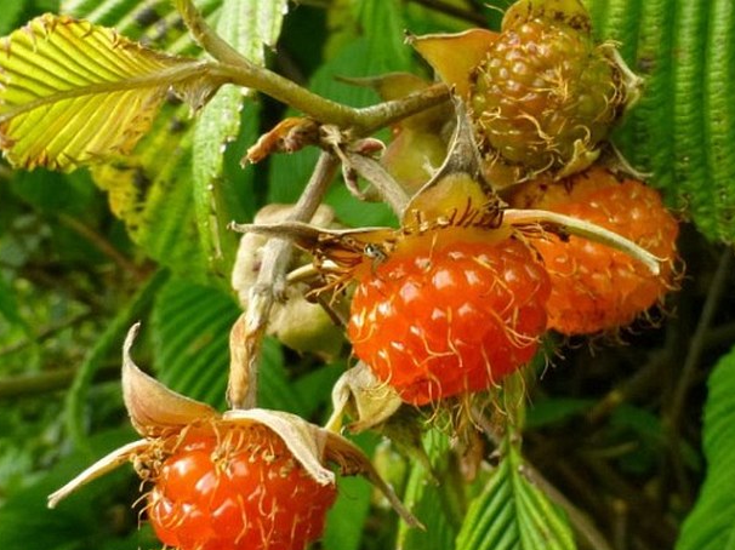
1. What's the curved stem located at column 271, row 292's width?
approx. 0.2 cm
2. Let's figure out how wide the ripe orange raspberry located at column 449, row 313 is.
approx. 1.5 cm
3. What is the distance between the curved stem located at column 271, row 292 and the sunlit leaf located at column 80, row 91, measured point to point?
approx. 2.1 cm
